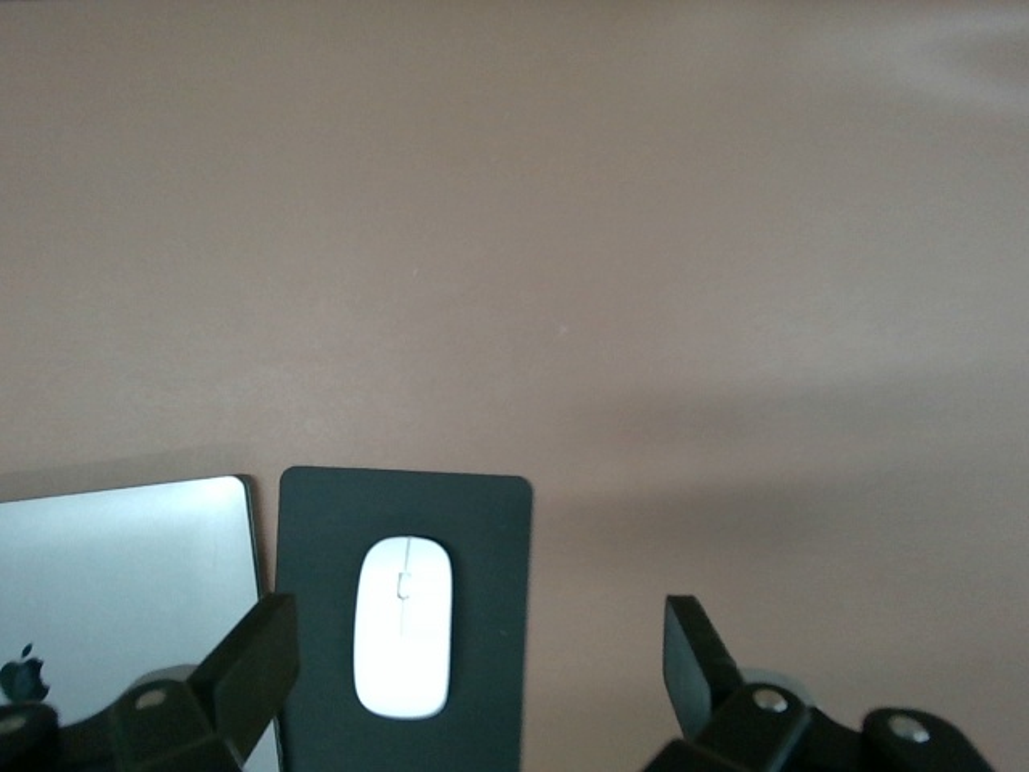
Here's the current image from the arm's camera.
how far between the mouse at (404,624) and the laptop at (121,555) 183 mm.
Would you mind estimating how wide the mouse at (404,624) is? 60 mm.
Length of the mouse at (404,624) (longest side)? 113 mm.
